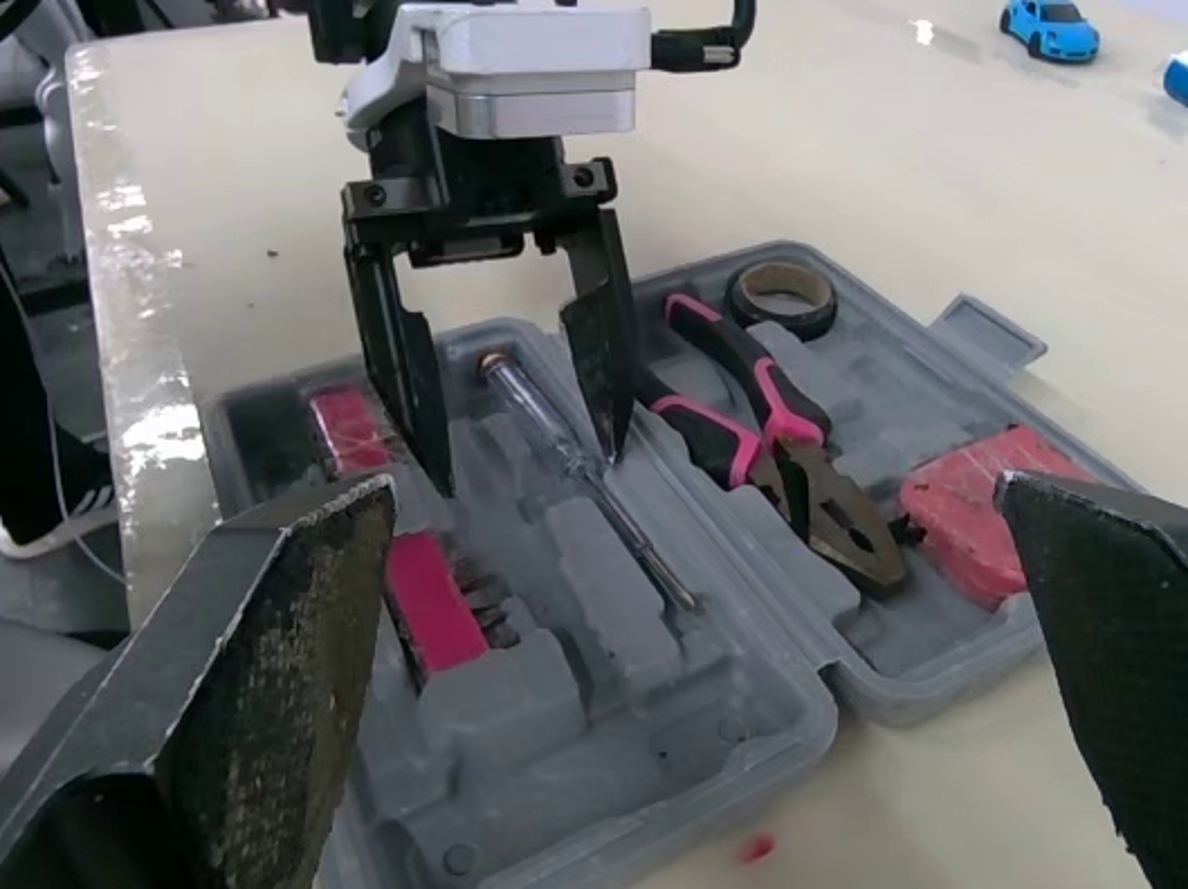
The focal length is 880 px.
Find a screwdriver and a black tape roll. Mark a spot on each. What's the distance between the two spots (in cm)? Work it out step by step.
Screwdriver: pixel (540, 420), depth ≈ 29.7 cm
Black tape roll: pixel (760, 281), depth ≈ 36.2 cm
Gap across the image ≈ 10.3 cm
Depth gap = 36.2 - 29.7 = 6.5 cm
Total distance = √(gap across the image² + depth gap²) = √(10.3² + 6.5²) = 12.2 cm
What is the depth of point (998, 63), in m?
0.62
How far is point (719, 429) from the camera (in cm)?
28.2
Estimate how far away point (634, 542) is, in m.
0.25
